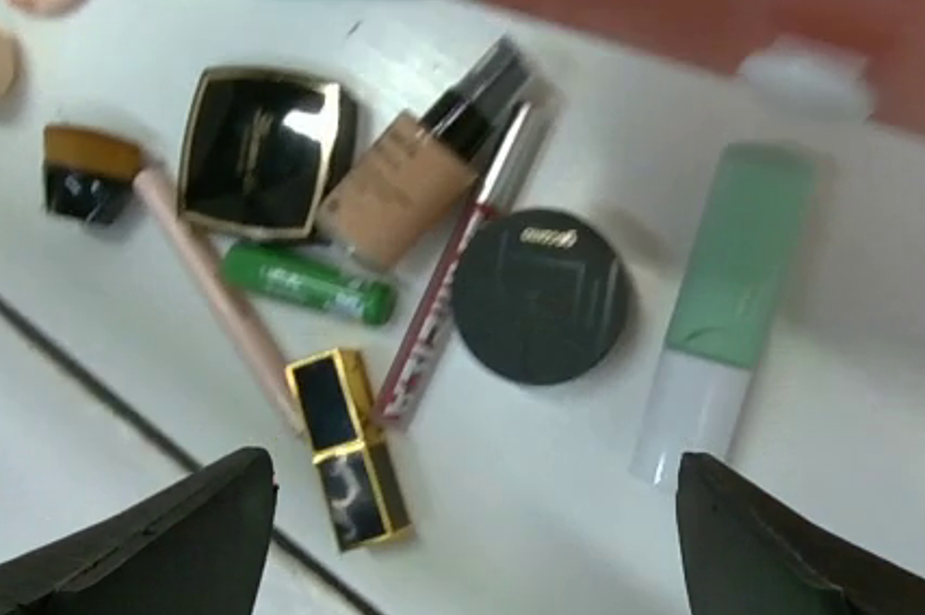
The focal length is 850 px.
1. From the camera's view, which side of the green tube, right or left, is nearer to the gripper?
right
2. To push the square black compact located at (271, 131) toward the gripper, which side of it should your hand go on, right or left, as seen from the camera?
left
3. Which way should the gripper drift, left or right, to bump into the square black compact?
left
